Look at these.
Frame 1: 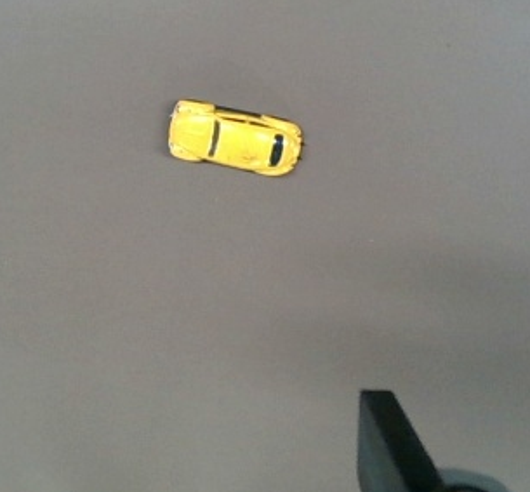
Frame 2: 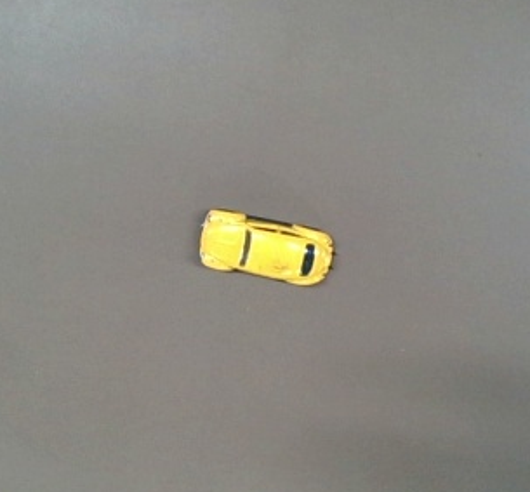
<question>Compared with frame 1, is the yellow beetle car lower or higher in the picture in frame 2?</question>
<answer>Lower.</answer>
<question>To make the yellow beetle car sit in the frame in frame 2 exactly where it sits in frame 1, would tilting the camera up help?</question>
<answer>No.</answer>
